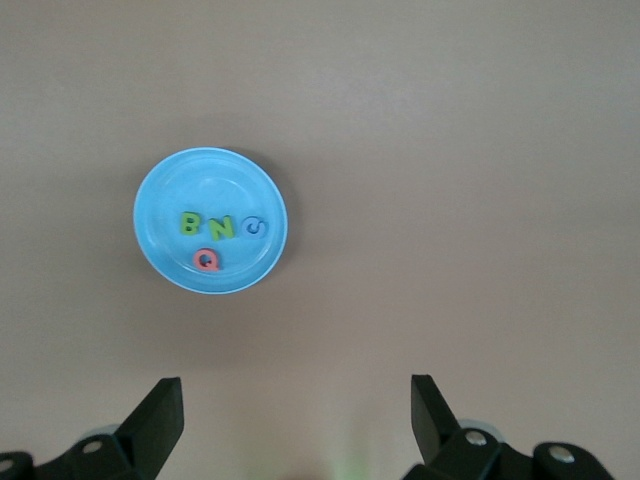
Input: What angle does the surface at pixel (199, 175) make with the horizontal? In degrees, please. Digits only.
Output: 5
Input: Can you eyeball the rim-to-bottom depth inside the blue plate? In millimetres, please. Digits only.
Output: 21
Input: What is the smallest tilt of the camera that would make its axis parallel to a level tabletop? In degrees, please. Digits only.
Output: 74
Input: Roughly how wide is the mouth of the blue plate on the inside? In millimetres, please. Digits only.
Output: 188
